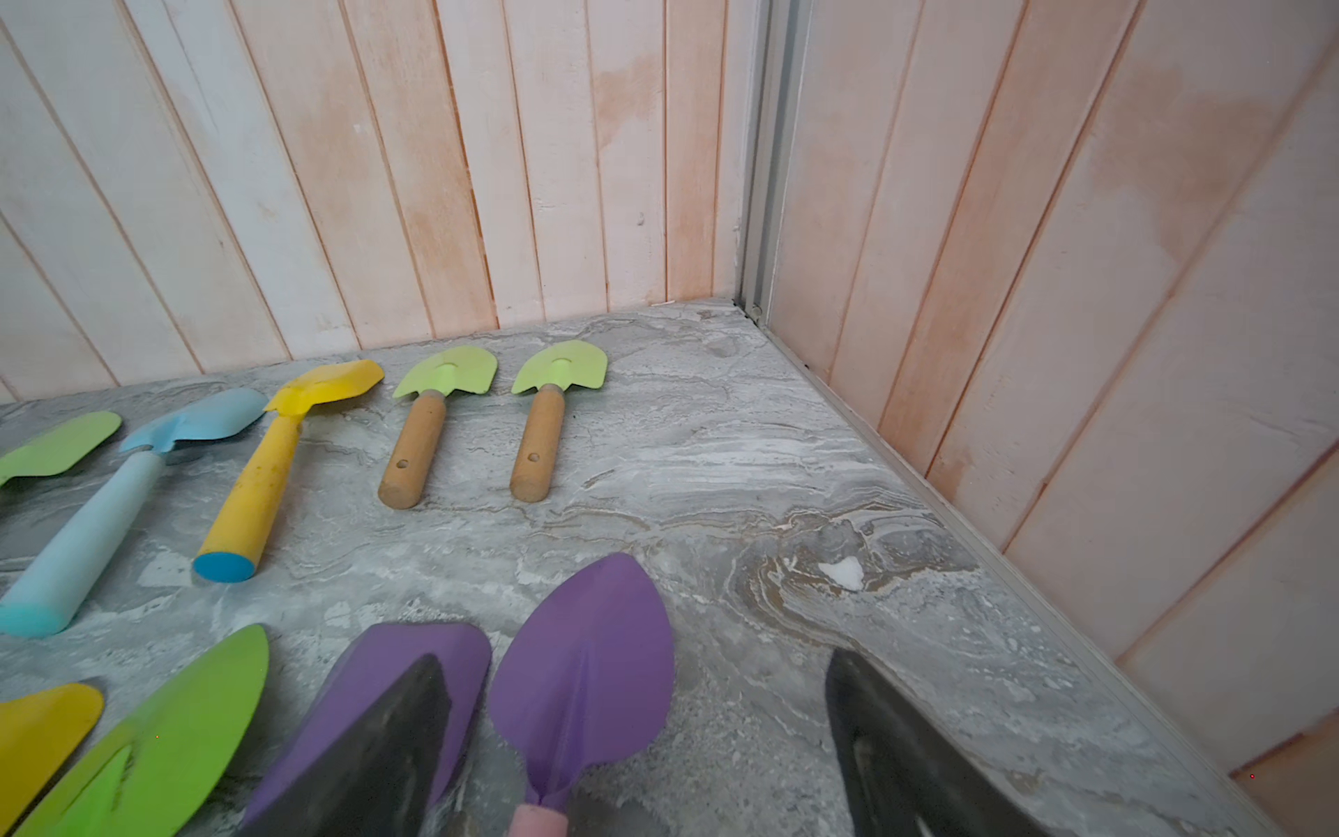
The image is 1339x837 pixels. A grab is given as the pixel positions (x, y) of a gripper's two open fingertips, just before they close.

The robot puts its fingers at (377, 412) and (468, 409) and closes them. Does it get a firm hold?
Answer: Yes

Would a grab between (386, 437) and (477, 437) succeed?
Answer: Yes

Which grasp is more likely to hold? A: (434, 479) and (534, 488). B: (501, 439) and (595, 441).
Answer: B

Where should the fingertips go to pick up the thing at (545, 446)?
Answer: [[514, 448], [578, 448]]

